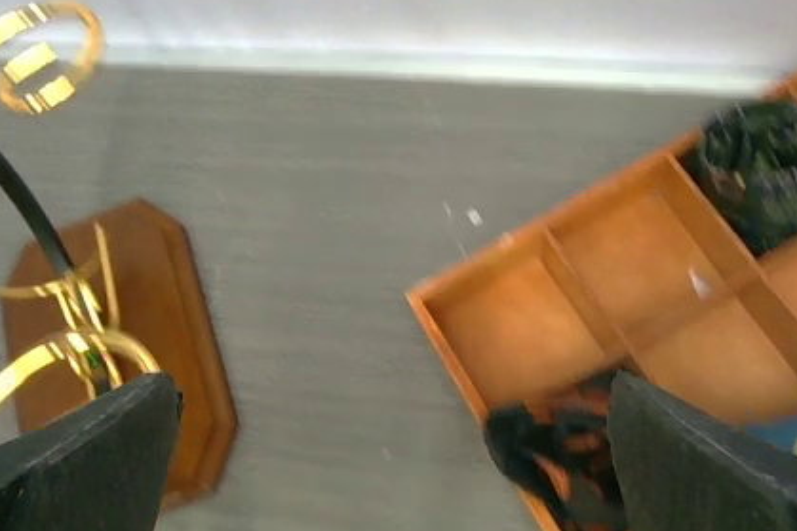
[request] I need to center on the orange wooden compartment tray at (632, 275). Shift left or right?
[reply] right
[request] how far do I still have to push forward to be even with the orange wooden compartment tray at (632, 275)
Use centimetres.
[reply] 22.3
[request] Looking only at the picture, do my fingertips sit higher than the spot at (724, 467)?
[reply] yes
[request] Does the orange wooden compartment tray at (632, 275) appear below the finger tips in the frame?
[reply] no
